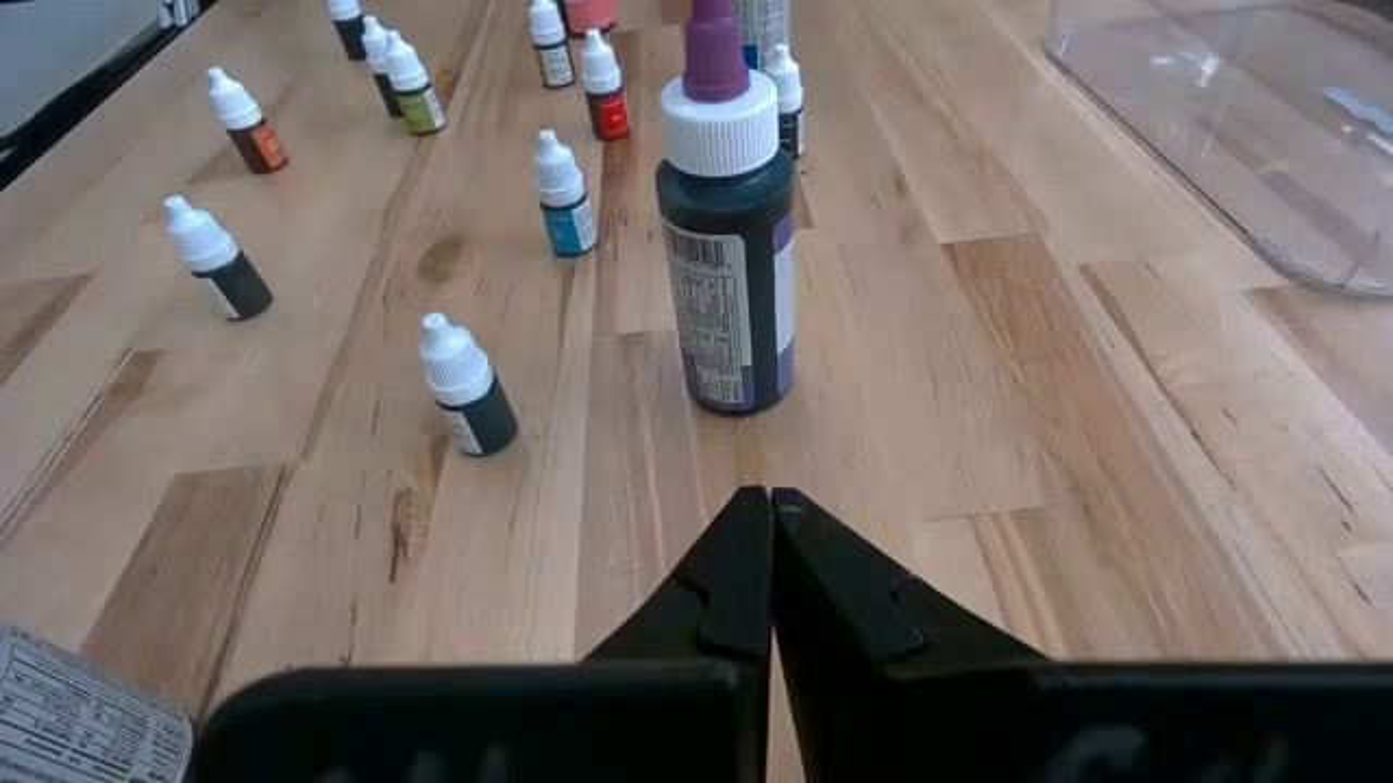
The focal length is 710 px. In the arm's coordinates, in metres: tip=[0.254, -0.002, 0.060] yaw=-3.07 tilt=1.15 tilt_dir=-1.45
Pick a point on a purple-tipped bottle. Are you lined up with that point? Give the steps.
Purple-tipped bottle: pixel (728, 166)
Where the gripper would land if lowered straight down: (792, 706)
Offset right in the picture ≈ -0.006 m
Offset up in the picture ≈ 0.085 m
Picture right, in the arm's axes = (cos(yaw), sin(yaw)) = (cos(-3.07), sin(-3.07)) = (-0.997, -0.072)
Picture up, in the arm's axes = (-sin(yaw), cos(yaw)) = (0.072, -0.997)
Move = offset right × picture right + offset up × picture up = -0.006 × (-0.997, -0.072) + 0.085 × (0.072, -0.997) = (0.012, -0.084) m
Target = tip + move = (0.254, -0.002) + (0.012, -0.084) = (0.266, -0.086) m
Distance to move = √(0.012² + (-0.084)²) = 0.085 m
Lined up (within 0.02 m)? 0.085 ≥ 0.02, so no
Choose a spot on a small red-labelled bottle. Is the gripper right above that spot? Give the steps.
Small red-labelled bottle: pixel (240, 112)
Where the gripper would land if lowered straight down: (792, 706)
Offset right in the picture ≈ -0.241 m
Offset up in the picture ≈ 0.267 m
Picture right, in the arm's axes = (cos(yaw), sin(yaw)) = (cos(-3.07), sin(-3.07)) = (-0.997, -0.072)
Picture up, in the arm's axes = (-sin(yaw), cos(yaw)) = (0.072, -0.997)
Move = offset right × picture right + offset up × picture up = -0.241 × (-0.997, -0.072) + 0.267 × (0.072, -0.997) = (0.260, -0.249) m
Target = tip + move = (0.254, -0.002) + (0.260, -0.249) = (0.514, -0.251) m
Distance to move = √(0.260² + (-0.249)²) = 0.360 m
Lined up (within 0.02 m)? 0.360 ≥ 0.02, so no
